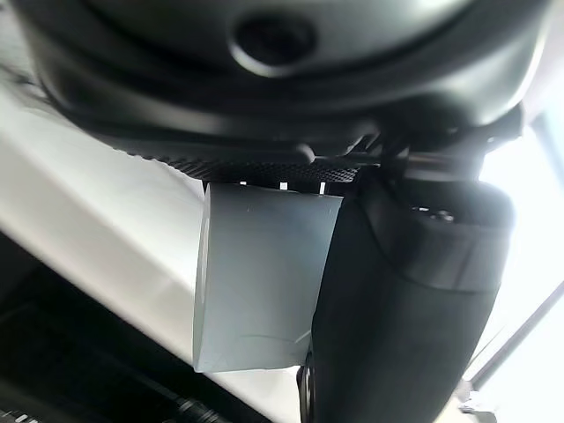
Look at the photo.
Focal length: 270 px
nearer the camera, point (297,245) or point (6,216): point (297,245)
point (295,345) to point (297,245) dist: 1.4in
point (315,229) camera distance: 3.7in
point (308,306) z distance from camera: 3.7in
point-to-point distance point (308,306)–point (303,173): 1.8in
Euclidean distance point (315,229) to point (245,183): 1.2in
point (295,345) camera distance: 3.8in
